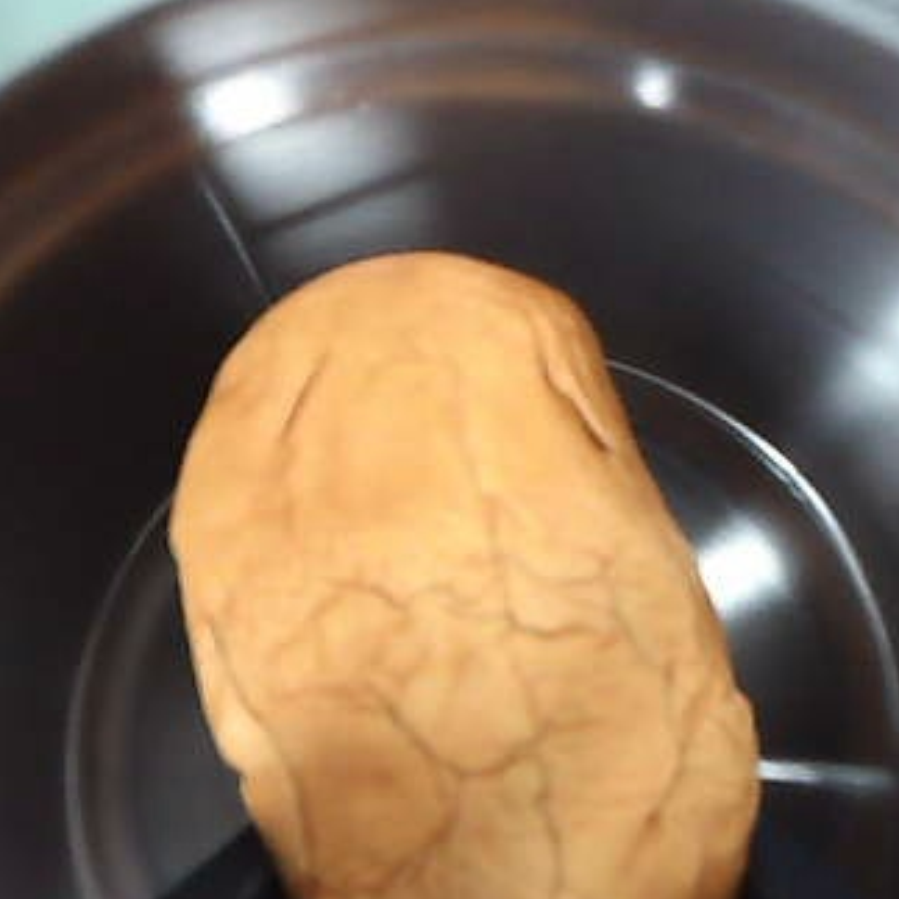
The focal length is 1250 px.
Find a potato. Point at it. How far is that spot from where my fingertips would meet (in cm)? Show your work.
Where the fingertips would meet: at (514, 851), depth ≈ 12.3 cm
Potato: at (477, 708), depth ≈ 9.9 cm
Ahead = object depth - fingertip depth = 9.9 - 12.3 = -2.4 cm
Right of the fingertips ≈ -0.3 cm
Down from the fingertips ≈ -1.7 cm
Straight-line distance = √(ahead² + right² + down²) = √((-2.4)² + (-0.3)² + (-1.7)²) = 3.0 cm
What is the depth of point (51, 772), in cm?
18.2
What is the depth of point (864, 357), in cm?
16.4
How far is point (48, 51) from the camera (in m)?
0.128
